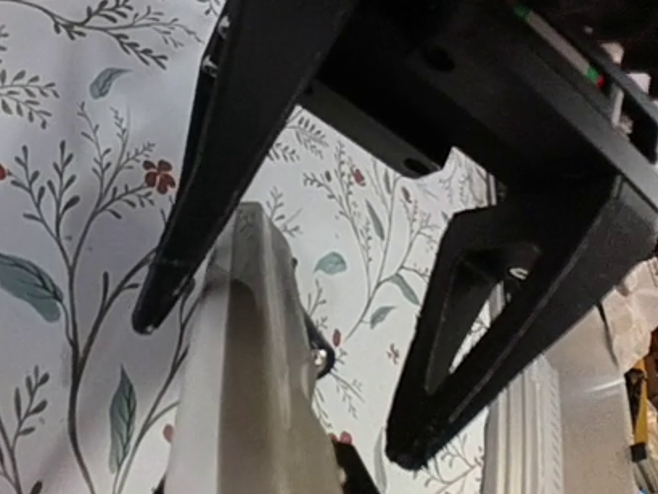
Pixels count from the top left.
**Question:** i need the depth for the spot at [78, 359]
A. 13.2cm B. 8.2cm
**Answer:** A. 13.2cm

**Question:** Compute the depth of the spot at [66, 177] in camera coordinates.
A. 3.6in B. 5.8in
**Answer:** B. 5.8in

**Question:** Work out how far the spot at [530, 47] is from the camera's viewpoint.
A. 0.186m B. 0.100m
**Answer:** B. 0.100m

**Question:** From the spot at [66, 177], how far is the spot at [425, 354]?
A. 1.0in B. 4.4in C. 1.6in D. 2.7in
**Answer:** B. 4.4in

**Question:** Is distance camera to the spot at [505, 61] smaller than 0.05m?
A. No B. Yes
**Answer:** A. No

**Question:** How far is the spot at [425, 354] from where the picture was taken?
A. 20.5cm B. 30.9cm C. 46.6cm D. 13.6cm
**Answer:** D. 13.6cm

